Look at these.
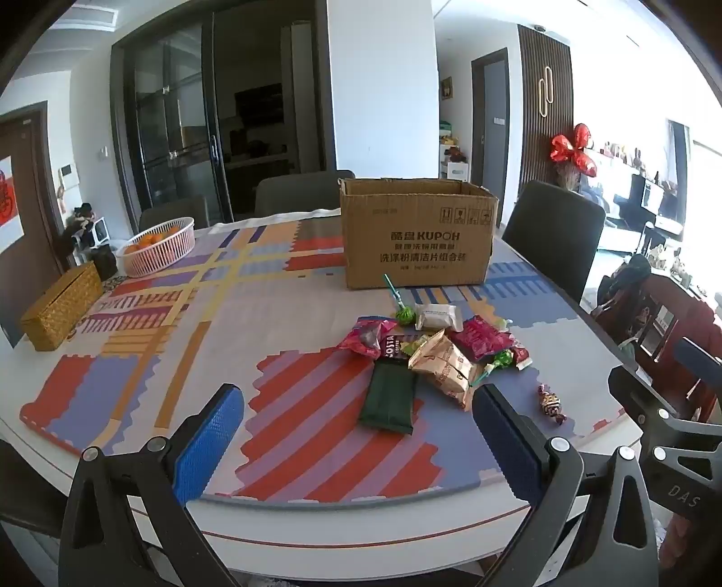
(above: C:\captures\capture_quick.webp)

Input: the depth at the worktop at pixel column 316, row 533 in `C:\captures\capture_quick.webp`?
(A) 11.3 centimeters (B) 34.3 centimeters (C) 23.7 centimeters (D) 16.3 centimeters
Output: (D) 16.3 centimeters
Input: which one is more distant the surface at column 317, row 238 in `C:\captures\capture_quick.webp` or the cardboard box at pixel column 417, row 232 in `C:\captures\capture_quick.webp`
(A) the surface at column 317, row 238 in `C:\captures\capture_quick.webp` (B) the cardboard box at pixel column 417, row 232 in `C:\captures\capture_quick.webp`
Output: (A) the surface at column 317, row 238 in `C:\captures\capture_quick.webp`
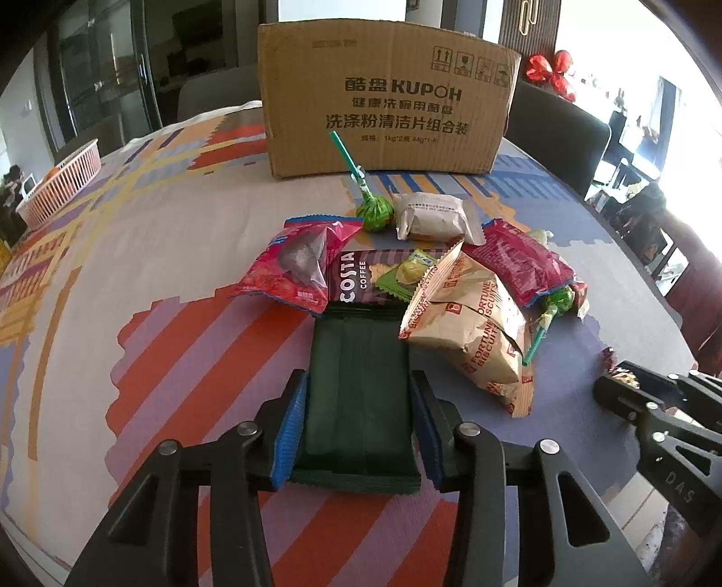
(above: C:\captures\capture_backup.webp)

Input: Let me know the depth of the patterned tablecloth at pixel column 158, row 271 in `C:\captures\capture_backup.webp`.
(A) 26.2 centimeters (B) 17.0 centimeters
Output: (B) 17.0 centimeters
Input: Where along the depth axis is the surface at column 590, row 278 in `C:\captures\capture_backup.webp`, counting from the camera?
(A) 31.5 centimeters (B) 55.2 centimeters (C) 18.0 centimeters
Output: (C) 18.0 centimeters
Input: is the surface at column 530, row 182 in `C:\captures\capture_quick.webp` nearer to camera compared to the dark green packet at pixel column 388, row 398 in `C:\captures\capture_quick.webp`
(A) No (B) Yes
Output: (A) No
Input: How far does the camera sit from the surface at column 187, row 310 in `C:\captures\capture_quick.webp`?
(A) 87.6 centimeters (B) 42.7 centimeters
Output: (B) 42.7 centimeters
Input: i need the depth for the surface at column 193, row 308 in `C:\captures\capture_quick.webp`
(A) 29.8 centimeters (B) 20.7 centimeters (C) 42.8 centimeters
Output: (C) 42.8 centimeters
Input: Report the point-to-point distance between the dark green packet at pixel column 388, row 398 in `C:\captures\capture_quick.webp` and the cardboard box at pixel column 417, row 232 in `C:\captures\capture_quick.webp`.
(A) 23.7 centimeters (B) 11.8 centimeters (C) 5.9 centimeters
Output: (A) 23.7 centimeters
